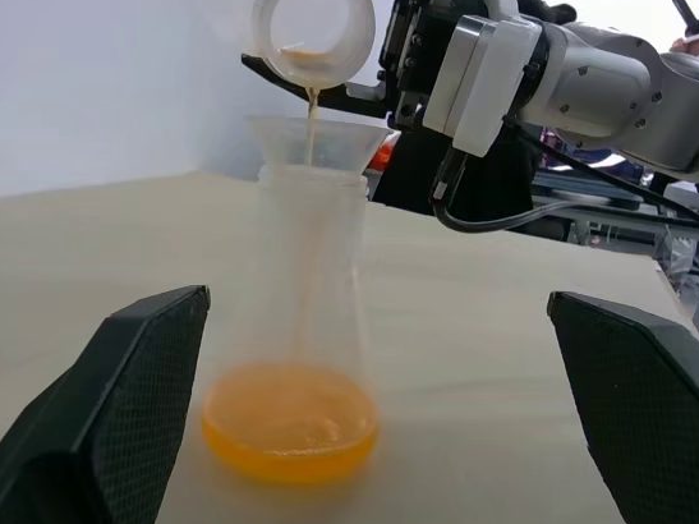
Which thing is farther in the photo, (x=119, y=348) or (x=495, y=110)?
(x=495, y=110)

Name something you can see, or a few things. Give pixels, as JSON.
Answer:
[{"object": "bottle", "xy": [300, 312]}, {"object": "funnel", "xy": [317, 142]}, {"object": "orange liquid", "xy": [290, 421]}]

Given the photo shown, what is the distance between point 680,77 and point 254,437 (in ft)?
0.875

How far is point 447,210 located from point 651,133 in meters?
0.113

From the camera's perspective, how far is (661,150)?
10.13 inches

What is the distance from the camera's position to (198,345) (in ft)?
0.317

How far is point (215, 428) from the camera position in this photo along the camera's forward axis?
23.0cm

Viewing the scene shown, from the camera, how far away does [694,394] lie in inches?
2.45

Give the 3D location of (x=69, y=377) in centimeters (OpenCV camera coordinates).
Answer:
(-3.6, 1.5, 6.3)

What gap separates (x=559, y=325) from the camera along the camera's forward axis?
3.92 inches

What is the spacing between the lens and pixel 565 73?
22.4cm

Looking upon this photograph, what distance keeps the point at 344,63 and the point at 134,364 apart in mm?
190

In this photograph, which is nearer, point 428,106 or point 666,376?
point 666,376

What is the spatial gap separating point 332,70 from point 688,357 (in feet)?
0.628

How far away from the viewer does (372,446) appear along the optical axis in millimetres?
251

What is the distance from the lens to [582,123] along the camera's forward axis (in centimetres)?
24.4

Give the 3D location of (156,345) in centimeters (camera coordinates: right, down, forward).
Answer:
(-2.8, 1.2, 7.4)

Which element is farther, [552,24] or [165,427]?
[552,24]
